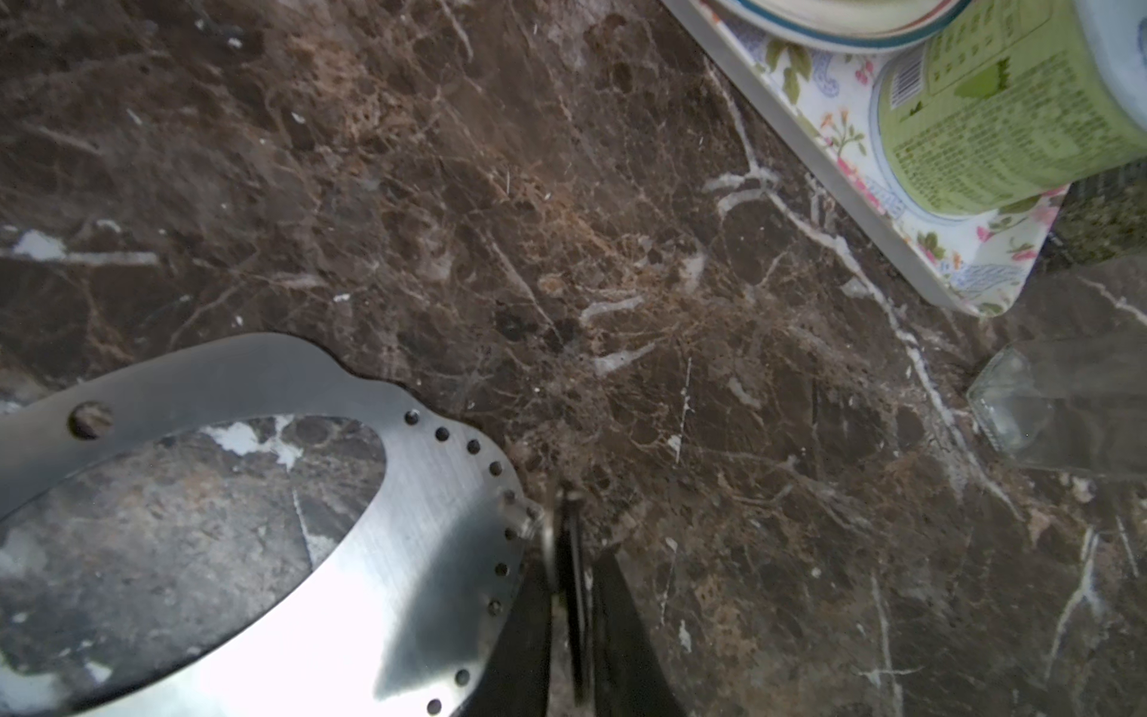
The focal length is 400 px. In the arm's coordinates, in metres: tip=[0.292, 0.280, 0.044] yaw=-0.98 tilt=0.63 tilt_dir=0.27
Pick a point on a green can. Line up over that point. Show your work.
Green can: at (1013, 106)
Spot straight below the gripper: (545, 539)
Gap right in the picture: about 0.144 m
Gap up in the picture: about 0.129 m
Picture right, in the arm's axes = (cos(yaw), sin(yaw)) = (cos(-0.98), sin(-0.98)) = (0.557, -0.830)
Picture up, in the arm's axes = (-sin(yaw), cos(yaw)) = (0.830, 0.557)
Move = gap right * picture right + gap up * picture up = 0.144 * (0.557, -0.830) + 0.129 * (0.830, 0.557) = (0.187, -0.048) m
Goal = tip + move = (0.292, 0.280) + (0.187, -0.048) = (0.479, 0.232) m
Distance to move = sqrt(0.187^2 + (-0.048)^2) = 0.193 m
Already lined up (within 0.02 m)? 0.193 >= 0.02, so no
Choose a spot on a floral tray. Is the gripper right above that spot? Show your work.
Floral tray: at (965, 262)
Spot straight below the gripper: (545, 539)
Gap right in the picture: about 0.189 m
Gap up in the picture: about 0.098 m
Picture right, in the arm's axes = (cos(yaw), sin(yaw)) = (cos(-0.98), sin(-0.98)) = (0.557, -0.830)
Picture up, in the arm's axes = (-sin(yaw), cos(yaw)) = (0.830, 0.557)
Move = gap right * picture right + gap up * picture up = 0.189 * (0.557, -0.830) + 0.098 * (0.830, 0.557) = (0.187, -0.102) m
Goal = tip + move = (0.292, 0.280) + (0.187, -0.102) = (0.479, 0.178) m
Distance to move = sqrt(0.187^2 + (-0.102)^2) = 0.213 m
Lined up (within 0.02 m)? 0.213 >= 0.02, so no
